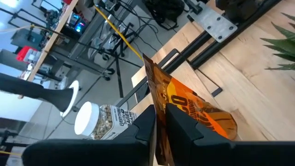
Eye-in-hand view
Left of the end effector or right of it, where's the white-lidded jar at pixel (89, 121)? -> left
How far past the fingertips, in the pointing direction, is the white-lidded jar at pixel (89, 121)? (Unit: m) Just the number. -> 0.062
